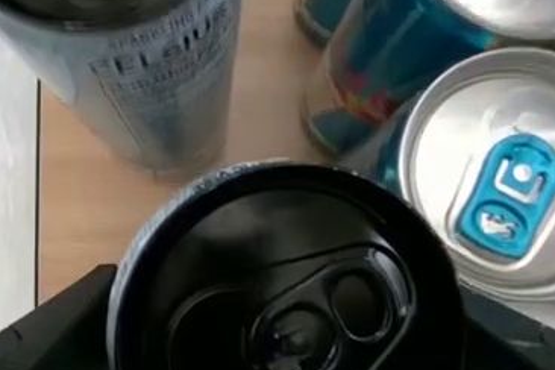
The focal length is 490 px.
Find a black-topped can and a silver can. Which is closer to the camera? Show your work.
Black-topped can: pixel (288, 335), depth ≈ 7.8 cm
Silver can: pixel (514, 156), depth ≈ 10.2 cm
Depths: 7.8 < 10.2
Closer to the camera: black-topped can
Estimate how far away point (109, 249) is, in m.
0.24
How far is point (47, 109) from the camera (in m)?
0.24
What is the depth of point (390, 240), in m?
0.08
